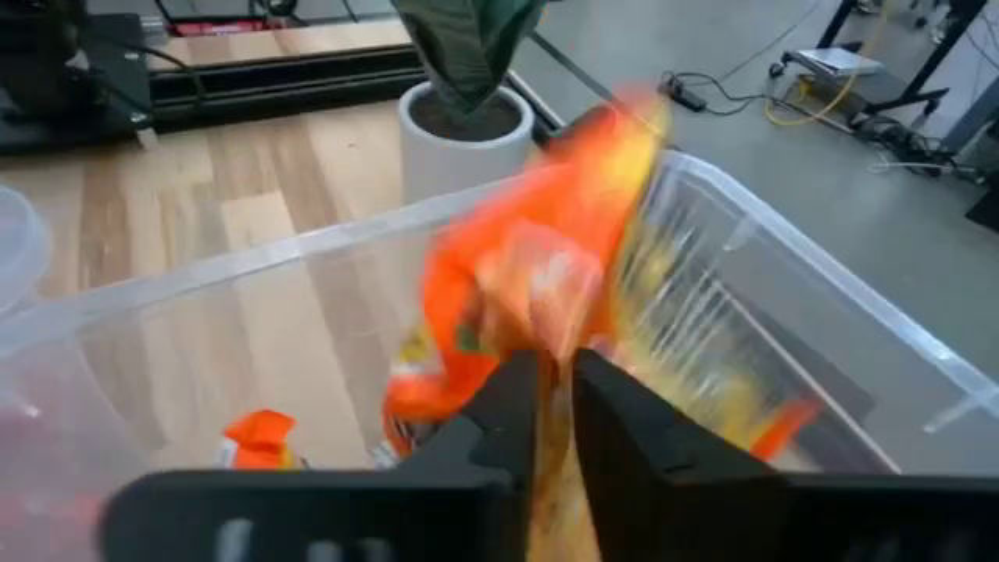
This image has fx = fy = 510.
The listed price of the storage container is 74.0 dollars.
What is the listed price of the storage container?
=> The listed price of the storage container is 74.0 dollars.
how much distance between gripper fingers and the packet at (537, 273)
I need it in cm. A rough figure will do. Answer in a sentence.
=> Measured at the fingertips, my distance to the packet at (537, 273) is 2 cm.
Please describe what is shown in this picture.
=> A black gripper is at a clear plastic bin containing bright orange and yellow packets, with a potted plant on a wooden surface behind it and cables on a grey floor in the background.
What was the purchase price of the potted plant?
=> The photo cannot tell.
